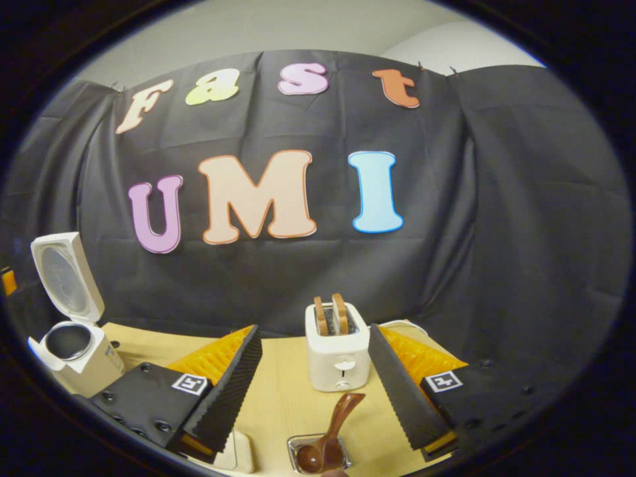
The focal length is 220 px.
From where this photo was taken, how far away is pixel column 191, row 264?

63.9 cm

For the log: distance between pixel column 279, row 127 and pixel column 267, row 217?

37.7 cm

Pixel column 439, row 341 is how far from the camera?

69.0 cm

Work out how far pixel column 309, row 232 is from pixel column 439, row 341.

73.9 cm

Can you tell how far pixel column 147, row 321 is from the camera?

59.4 cm

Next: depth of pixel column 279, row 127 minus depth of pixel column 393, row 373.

57.6 cm

